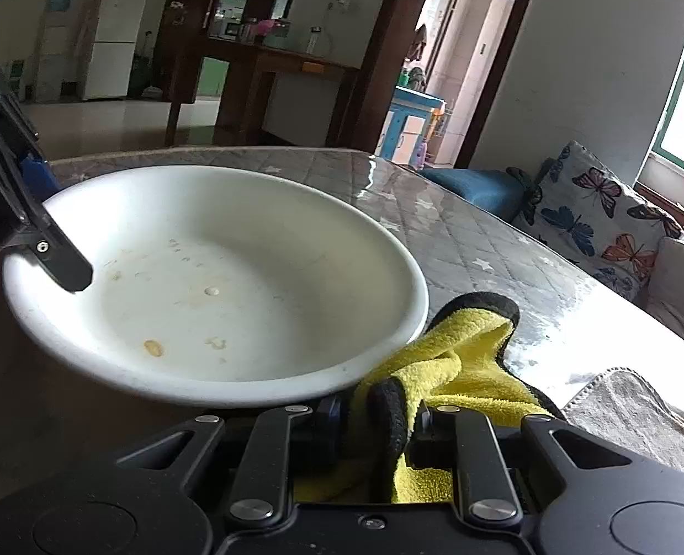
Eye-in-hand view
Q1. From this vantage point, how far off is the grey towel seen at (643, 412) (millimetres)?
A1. 233 mm

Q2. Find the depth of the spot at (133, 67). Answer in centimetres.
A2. 345.4 cm

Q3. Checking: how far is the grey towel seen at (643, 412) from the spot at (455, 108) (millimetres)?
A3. 3939 mm

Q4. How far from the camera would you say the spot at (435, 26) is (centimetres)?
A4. 326.8 cm

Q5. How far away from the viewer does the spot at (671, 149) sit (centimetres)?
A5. 171.4 cm

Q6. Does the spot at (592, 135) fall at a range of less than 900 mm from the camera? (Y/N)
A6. N

